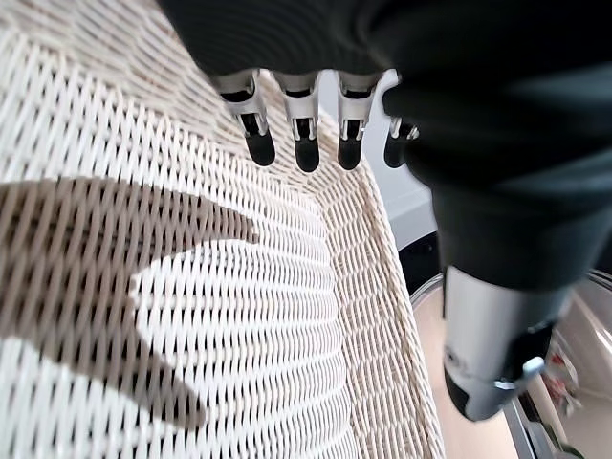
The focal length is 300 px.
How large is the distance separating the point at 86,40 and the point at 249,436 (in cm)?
20.1

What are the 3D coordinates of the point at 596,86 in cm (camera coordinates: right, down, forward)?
(4.0, -2.2, 4.1)

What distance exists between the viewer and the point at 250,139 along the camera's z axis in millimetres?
128

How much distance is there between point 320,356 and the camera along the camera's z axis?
8.52 inches

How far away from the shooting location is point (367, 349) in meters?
0.239

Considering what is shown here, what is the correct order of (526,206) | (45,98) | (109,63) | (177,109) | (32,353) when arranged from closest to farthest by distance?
(526,206) < (32,353) < (45,98) < (109,63) < (177,109)

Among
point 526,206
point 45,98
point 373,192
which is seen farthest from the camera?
point 373,192

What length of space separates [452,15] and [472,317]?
0.199ft

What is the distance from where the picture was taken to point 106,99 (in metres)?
0.144

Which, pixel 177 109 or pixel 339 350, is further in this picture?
pixel 339 350

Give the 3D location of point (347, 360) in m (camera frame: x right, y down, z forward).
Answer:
(0.028, 0.092, 0.239)

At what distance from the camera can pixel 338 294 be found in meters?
0.261

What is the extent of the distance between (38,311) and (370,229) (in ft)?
0.742

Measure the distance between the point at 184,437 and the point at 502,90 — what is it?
0.155 meters

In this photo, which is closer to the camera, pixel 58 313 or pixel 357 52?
pixel 357 52

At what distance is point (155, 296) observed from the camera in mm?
133

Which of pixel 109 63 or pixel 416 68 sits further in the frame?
pixel 109 63

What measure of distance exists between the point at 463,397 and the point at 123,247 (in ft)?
0.459

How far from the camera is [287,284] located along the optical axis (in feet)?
0.696

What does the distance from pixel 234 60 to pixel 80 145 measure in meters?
0.096

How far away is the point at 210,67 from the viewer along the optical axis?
0.256 feet

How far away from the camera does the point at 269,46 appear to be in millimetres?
67

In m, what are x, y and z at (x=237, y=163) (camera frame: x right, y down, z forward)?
(-0.053, -0.059, 0.210)
